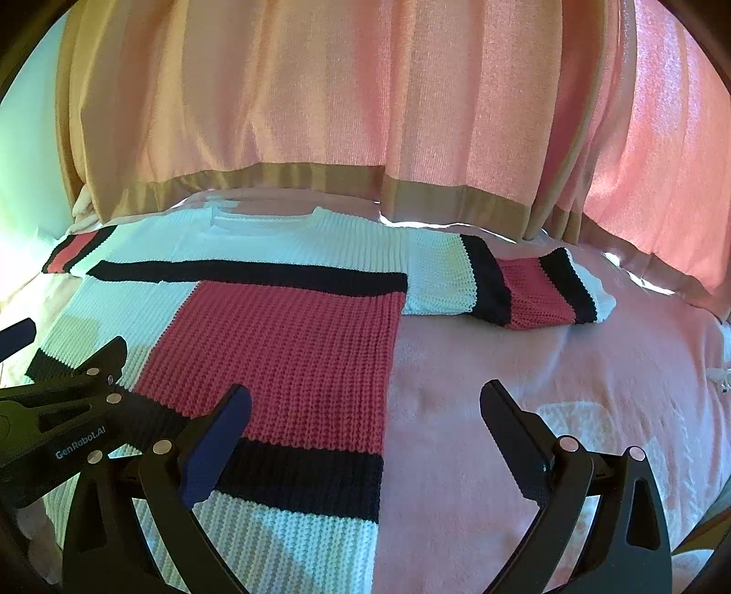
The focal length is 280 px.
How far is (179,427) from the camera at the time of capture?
0.160 meters

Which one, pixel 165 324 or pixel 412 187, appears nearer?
pixel 165 324

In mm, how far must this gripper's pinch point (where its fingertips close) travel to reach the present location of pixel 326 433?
74

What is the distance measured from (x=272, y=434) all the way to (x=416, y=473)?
0.101 meters

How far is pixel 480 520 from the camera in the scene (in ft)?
0.452

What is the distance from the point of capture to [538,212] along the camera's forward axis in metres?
0.408

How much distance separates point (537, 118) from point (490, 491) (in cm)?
47.5

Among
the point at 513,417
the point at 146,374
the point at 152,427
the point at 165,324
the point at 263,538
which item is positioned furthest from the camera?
the point at 165,324

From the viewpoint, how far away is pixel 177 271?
30.0 centimetres

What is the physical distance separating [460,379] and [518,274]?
18.7 centimetres

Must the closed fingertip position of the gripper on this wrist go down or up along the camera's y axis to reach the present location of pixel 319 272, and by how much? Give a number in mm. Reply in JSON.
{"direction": "up", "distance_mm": 74}

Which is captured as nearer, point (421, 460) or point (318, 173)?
point (421, 460)

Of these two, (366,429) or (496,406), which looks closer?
(496,406)

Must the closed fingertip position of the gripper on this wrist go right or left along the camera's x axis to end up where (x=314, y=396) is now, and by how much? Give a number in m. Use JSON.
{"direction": "left", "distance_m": 0.039}

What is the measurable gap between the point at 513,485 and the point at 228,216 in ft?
1.689

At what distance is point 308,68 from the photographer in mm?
319

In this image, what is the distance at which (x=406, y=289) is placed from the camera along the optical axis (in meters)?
0.289

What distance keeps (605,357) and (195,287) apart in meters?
0.494

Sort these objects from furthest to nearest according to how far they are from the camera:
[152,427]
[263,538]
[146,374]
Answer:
[146,374]
[152,427]
[263,538]

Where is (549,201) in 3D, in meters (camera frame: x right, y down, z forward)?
(0.320, -0.181, 0.393)

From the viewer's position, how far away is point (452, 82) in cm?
29.6

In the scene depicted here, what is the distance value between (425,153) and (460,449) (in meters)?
0.379

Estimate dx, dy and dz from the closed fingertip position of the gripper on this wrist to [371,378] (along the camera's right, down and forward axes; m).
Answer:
(0.004, 0.018, 0.080)

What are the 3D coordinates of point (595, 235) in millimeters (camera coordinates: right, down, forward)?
(490, -150, 442)

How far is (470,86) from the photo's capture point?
0.995ft

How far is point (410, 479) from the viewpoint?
0.163 metres

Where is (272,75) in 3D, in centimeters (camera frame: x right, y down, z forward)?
(-14.8, -36.8, 32.2)
